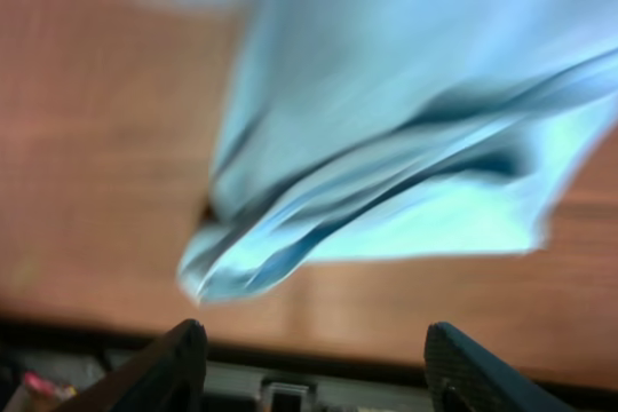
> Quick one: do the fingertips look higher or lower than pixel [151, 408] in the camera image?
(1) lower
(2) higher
(2) higher
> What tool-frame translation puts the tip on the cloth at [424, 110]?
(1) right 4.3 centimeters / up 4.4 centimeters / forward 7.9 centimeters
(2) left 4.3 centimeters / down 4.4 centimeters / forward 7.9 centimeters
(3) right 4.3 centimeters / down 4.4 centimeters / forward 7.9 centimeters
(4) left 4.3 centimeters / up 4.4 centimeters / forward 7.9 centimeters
(1) right 4.3 centimeters / up 4.4 centimeters / forward 7.9 centimeters
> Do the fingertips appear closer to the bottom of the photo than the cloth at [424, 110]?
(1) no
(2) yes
(2) yes
